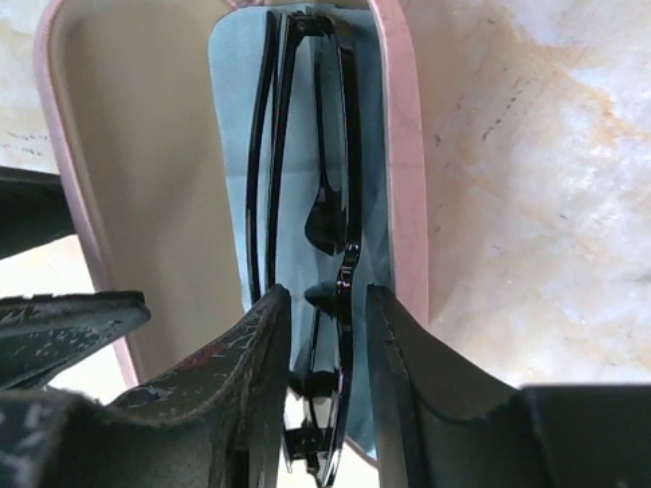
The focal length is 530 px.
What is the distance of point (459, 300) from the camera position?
0.602ft

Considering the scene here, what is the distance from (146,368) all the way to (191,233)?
0.139 ft

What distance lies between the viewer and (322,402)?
16.6 cm

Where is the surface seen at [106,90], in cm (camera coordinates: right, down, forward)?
(-5.7, -4.0, 13.8)

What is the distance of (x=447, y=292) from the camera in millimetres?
184

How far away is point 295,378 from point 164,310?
4.6 centimetres

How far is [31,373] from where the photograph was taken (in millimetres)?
139

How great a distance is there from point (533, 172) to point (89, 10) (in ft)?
0.423

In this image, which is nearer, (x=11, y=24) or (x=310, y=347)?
(x=310, y=347)

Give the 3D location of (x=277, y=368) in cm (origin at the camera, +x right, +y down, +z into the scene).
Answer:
(-1.0, 2.6, 11.1)

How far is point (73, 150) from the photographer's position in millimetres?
132

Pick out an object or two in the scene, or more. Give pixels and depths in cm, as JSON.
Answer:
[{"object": "open pink case", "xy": [118, 98], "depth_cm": 14.1}, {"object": "black sunglasses", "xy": [352, 125], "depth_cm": 12.9}]

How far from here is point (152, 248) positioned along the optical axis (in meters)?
0.157

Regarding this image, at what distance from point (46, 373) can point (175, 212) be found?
5.5 centimetres

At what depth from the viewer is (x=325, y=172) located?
0.463 ft

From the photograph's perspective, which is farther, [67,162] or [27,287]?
[27,287]

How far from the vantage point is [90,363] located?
0.885 feet

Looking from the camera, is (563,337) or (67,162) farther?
(563,337)
